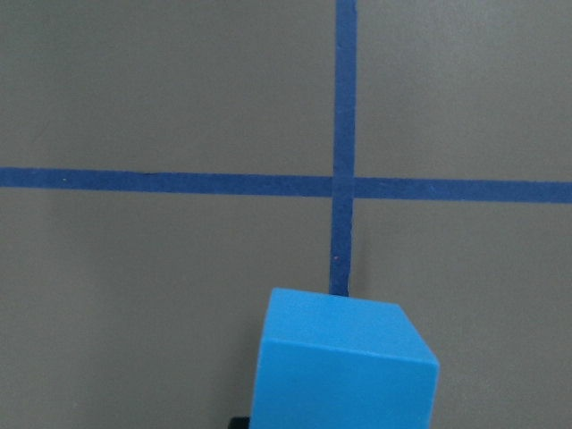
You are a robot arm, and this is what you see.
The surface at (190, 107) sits 0.171 m from the camera.
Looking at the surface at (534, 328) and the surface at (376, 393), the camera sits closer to the surface at (376, 393).
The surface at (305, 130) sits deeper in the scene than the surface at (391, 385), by 0.063 m.
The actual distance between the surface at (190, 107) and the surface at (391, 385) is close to 0.129 m.
